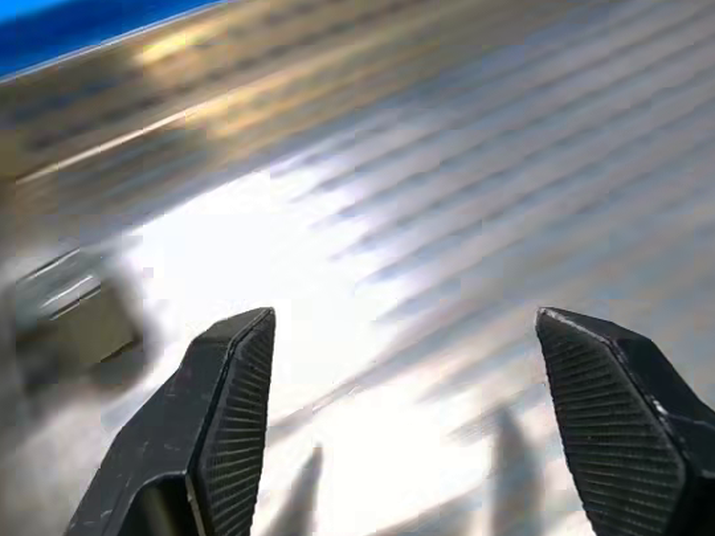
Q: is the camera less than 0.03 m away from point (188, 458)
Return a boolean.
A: False
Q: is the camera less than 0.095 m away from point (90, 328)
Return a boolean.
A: False
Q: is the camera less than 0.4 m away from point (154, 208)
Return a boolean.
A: True
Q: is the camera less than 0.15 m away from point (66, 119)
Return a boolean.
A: False
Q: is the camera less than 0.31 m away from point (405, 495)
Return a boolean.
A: True
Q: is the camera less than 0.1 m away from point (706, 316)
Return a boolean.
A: False
